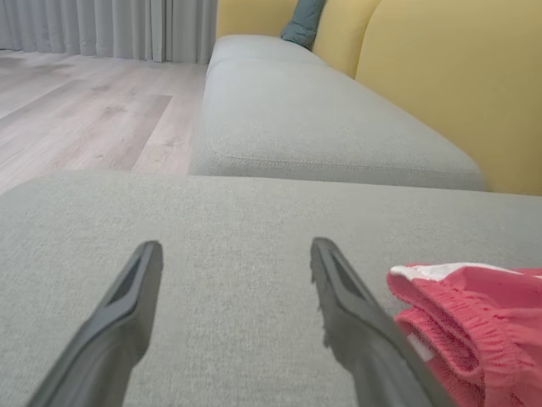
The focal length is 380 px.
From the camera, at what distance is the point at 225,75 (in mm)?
1243

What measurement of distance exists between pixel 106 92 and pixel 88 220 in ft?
7.24

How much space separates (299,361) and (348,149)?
528mm

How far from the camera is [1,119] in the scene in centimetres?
165.1

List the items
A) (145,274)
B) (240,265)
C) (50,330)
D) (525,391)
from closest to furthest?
1. (145,274)
2. (525,391)
3. (50,330)
4. (240,265)

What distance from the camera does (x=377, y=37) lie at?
1475 mm

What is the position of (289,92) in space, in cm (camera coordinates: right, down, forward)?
(4.6, -28.2, 98.3)

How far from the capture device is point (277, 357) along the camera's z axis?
0.786 feet

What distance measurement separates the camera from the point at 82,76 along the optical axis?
2.64 meters

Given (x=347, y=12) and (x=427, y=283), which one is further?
(x=347, y=12)

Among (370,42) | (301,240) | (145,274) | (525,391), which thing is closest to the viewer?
(145,274)

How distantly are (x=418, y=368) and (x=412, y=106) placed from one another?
117.9cm

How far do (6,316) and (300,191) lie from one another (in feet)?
1.08

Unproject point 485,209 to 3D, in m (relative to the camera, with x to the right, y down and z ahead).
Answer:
(0.254, 0.007, 0.470)

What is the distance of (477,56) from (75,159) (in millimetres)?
1291

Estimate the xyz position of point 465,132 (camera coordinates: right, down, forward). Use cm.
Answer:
(43.3, -15.7, 88.8)

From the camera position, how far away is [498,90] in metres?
0.80

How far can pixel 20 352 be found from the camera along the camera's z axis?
218 millimetres

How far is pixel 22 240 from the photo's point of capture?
32.1 centimetres

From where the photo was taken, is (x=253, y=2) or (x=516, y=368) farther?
(x=253, y=2)

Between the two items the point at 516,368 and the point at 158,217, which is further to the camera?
the point at 158,217

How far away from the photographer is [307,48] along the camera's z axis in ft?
7.83

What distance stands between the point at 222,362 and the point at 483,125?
0.81m
